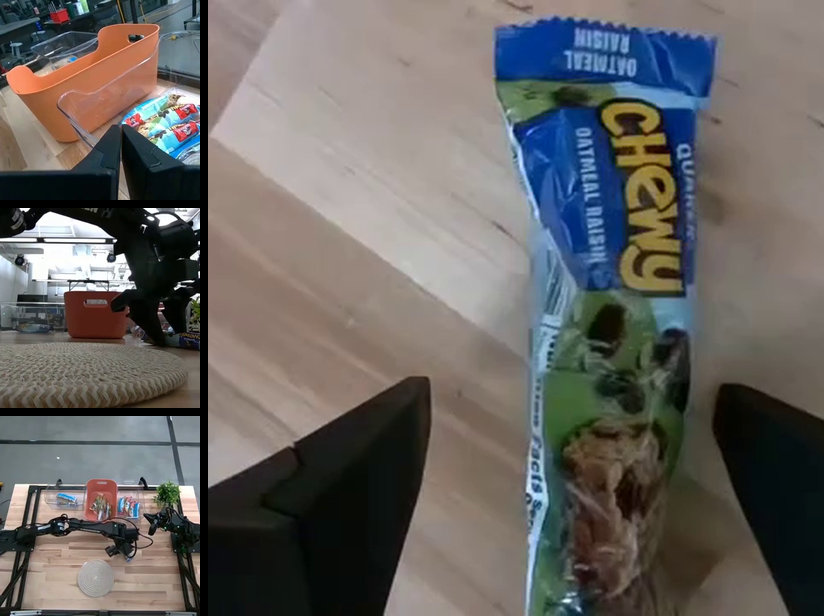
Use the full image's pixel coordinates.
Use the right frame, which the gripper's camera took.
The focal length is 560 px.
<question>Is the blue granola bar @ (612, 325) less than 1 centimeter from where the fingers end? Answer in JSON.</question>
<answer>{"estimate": false}</answer>
